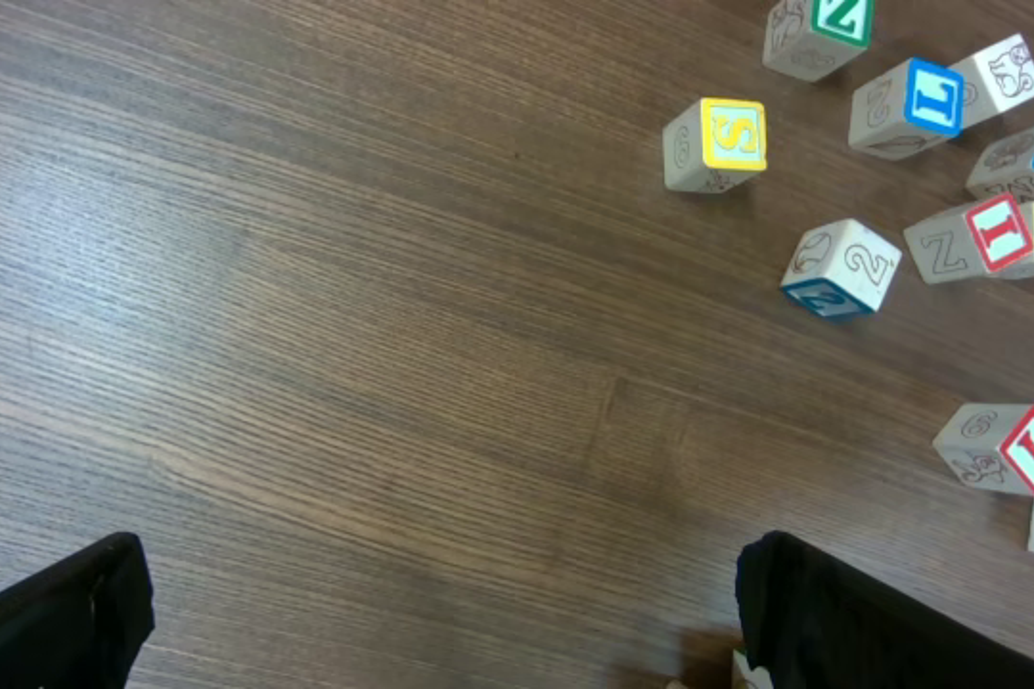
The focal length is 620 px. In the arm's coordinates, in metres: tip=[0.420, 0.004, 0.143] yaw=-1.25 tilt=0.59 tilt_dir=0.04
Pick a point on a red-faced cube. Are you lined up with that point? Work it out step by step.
Red-faced cube: pixel (1000, 446)
Where the gripper would land: (383, 471)
Offset right in the image ≈ 0.264 m
Offset up in the image ≈ 0.011 m
Image right, in the arm's axes = (cos(yaw), sin(yaw)) = (cos(-1.25), sin(-1.25)) = (0.315, -0.949)
Image up, in the arm's axes = (-sin(yaw), cos(yaw)) = (0.949, 0.315)
Move = offset right × image right + offset up × image up = 0.264 × (0.315, -0.949) + 0.011 × (0.949, 0.315) = (0.094, -0.247) m
Goal = tip + move = (0.420, 0.004) + (0.094, -0.247) = (0.514, -0.243) m
Distance to move = √(0.094² + (-0.247)²) = 0.264 m
Lined up (within 0.02 m)? 0.264 ≥ 0.02, so no
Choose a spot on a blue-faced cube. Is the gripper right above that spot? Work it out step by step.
Blue-faced cube: pixel (843, 265)
Where the gripper would land: (383, 471)
Offset right in the image ≈ 0.188 m
Offset up in the image ≈ 0.087 m
Image right, in the arm's axes = (cos(yaw), sin(yaw)) = (cos(-1.25), sin(-1.25)) = (0.315, -0.949)
Image up, in the arm's axes = (-sin(yaw), cos(yaw)) = (0.949, 0.315)
Move = offset right × image right + offset up × image up = 0.188 × (0.315, -0.949) + 0.087 × (0.949, 0.315) = (0.142, -0.151) m
Goal = tip + move = (0.420, 0.004) + (0.142, -0.151) = (0.562, -0.147) m
Distance to move = √(0.142² + (-0.151)²) = 0.207 m
Lined up (within 0.02 m)? 0.207 ≥ 0.02, so no
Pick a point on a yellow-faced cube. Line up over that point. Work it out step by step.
Yellow-faced cube: pixel (715, 142)
Where the gripper would land: (383, 471)
Offset right in the image ≈ 0.129 m
Offset up in the image ≈ 0.134 m
Image right, in the arm's axes = (cos(yaw), sin(yaw)) = (cos(-1.25), sin(-1.25)) = (0.315, -0.949)
Image up, in the arm's axes = (-sin(yaw), cos(yaw)) = (0.949, 0.315)
Move = offset right × image right + offset up × image up = 0.129 × (0.315, -0.949) + 0.134 × (0.949, 0.315) = (0.168, -0.080) m
Goal = tip + move = (0.420, 0.004) + (0.168, -0.080) = (0.588, -0.076) m
Distance to move = √(0.168² + (-0.080)²) = 0.186 m
Already lined up (within 0.02 m)? 0.186 ≥ 0.02, so no
